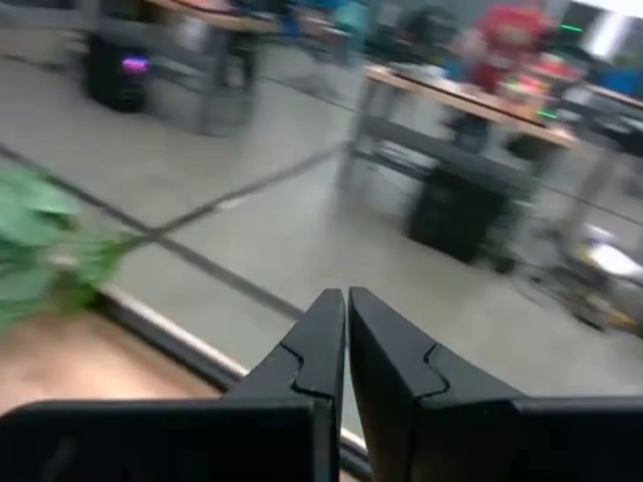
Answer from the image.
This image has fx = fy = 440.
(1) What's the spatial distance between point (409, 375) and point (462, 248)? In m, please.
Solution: Approximately 2.72 m
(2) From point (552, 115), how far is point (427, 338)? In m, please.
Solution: Approximately 2.98 m
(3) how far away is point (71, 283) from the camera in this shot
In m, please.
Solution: Approximately 0.45 m
